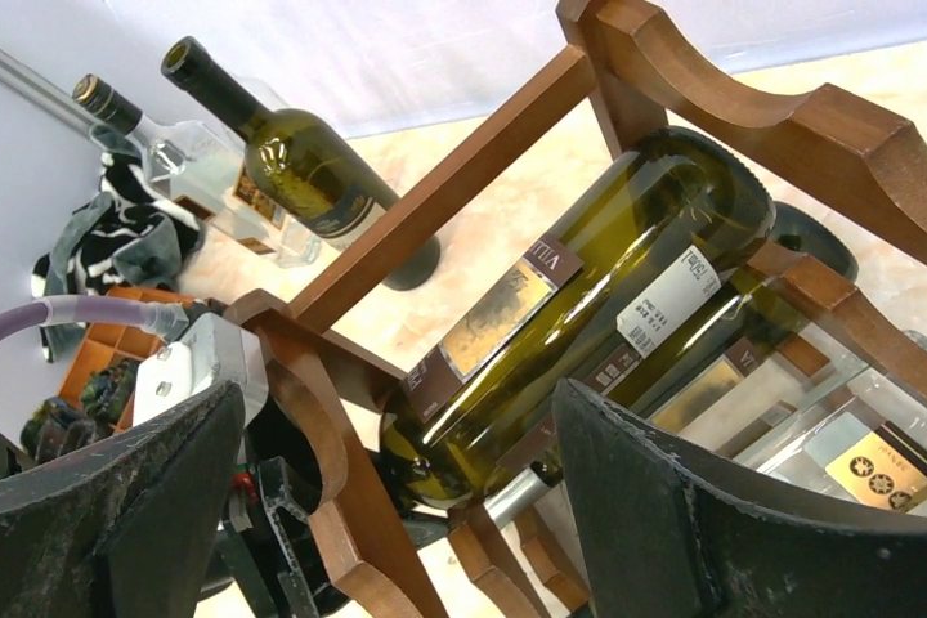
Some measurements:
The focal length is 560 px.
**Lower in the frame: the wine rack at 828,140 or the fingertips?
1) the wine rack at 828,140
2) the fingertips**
2) the fingertips

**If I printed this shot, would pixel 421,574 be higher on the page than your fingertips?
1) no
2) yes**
1) no

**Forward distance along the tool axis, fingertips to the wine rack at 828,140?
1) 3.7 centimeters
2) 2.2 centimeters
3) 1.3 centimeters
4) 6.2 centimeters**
4) 6.2 centimeters

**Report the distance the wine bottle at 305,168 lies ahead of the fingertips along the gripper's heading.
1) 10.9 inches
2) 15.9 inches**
1) 10.9 inches

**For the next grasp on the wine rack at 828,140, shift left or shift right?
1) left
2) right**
2) right

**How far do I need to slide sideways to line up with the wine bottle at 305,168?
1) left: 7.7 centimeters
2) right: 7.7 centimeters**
1) left: 7.7 centimeters

